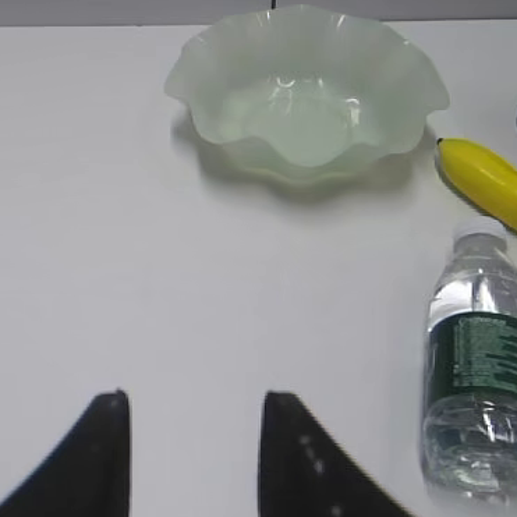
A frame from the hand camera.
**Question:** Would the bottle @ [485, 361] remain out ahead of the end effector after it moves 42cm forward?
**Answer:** no

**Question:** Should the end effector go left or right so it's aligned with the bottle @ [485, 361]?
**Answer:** right

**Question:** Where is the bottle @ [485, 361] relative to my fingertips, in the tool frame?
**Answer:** right: 14.6cm; down: 9.3cm; forward: 19.9cm

